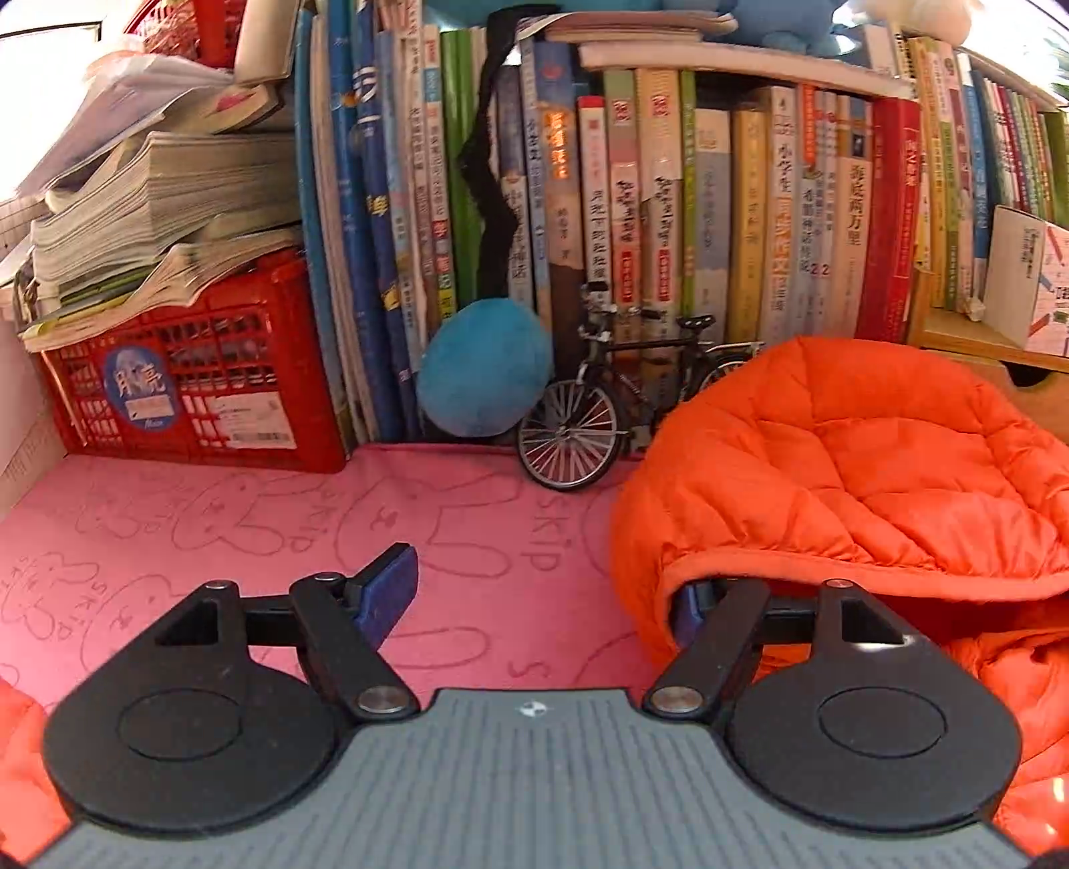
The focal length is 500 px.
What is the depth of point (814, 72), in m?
0.185
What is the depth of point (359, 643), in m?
0.074
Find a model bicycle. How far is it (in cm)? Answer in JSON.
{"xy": [576, 430], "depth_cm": 26.8}
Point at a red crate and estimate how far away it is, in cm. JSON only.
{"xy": [180, 384], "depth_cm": 28.8}
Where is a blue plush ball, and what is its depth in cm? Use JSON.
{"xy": [488, 363], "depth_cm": 24.3}
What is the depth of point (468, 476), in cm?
28.0
